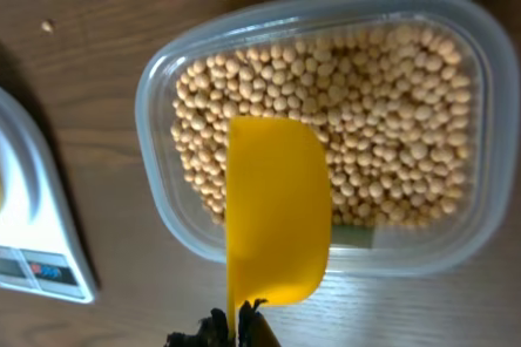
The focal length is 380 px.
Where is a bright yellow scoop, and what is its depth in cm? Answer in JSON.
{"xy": [277, 170], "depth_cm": 10.5}
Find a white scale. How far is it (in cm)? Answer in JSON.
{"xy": [27, 251], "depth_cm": 37.0}
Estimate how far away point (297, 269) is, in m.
0.103
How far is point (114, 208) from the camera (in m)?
0.327
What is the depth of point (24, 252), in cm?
37.4
